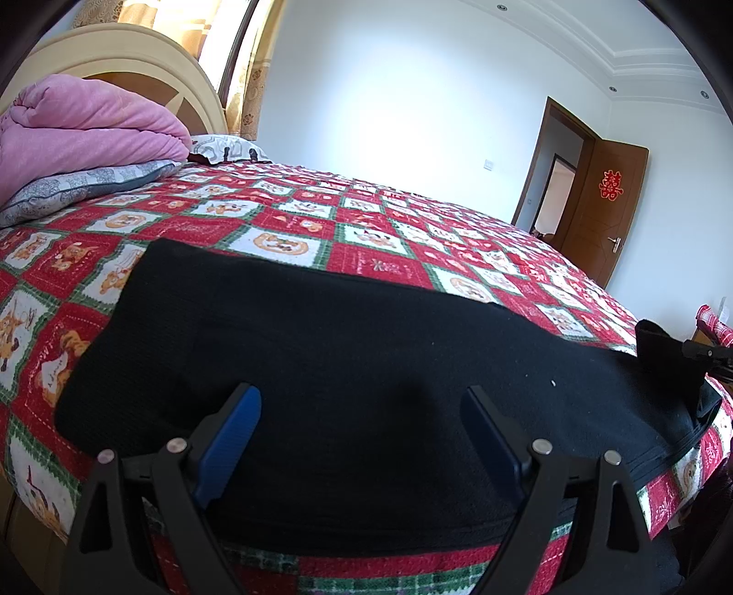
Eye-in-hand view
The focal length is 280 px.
- Check if the spot at [345, 95] is closer to camera than the spot at [583, 259].
- yes
- Check if the spot at [478, 332] is closer to camera than the spot at [492, 521].
- no
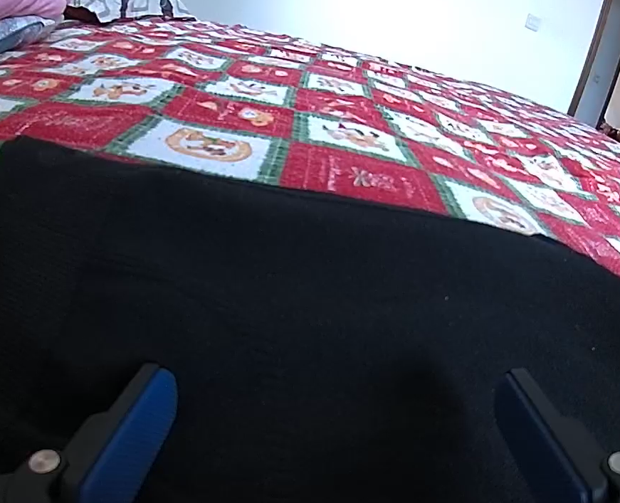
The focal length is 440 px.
- Check if the spot at [92, 319] is closer to camera than the spot at [347, 33].
- yes
- Check if the spot at [305, 339] is closer to camera than the spot at [597, 13].
- yes
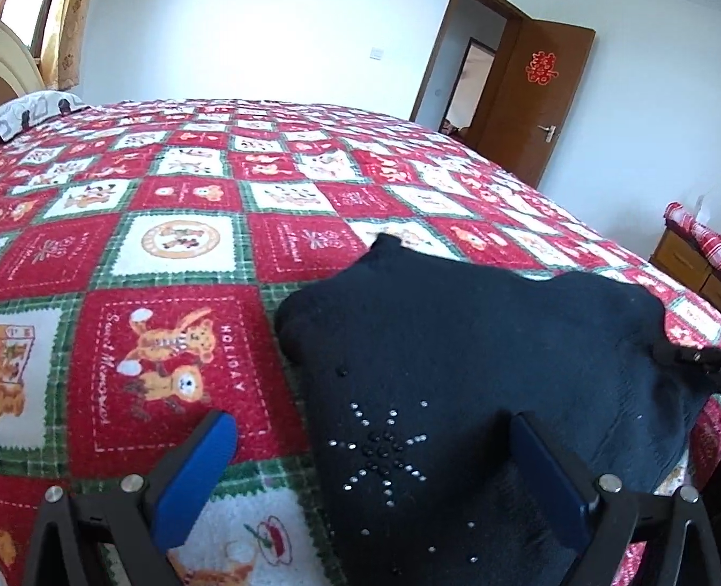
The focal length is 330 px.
- Check if the spot at [339, 163] is closer to camera than the spot at [632, 460].
- no
- Check if the spot at [606, 202] is closer to camera than the spot at [151, 218].
- no
